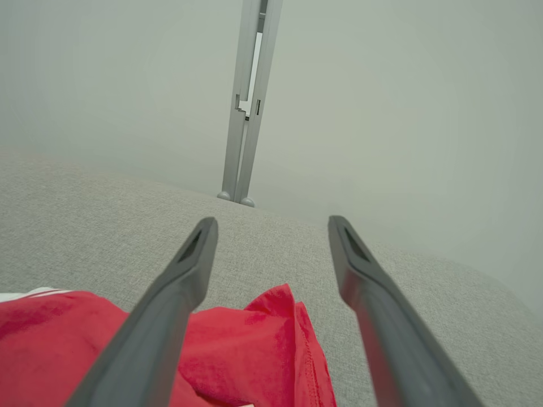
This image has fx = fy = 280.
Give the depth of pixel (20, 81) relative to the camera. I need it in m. 0.759 meters
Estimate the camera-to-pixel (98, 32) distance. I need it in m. 0.664 meters
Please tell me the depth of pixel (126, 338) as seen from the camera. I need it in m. 0.060 meters
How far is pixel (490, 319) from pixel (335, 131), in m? 0.465 meters
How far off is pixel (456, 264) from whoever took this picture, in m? 0.458 meters
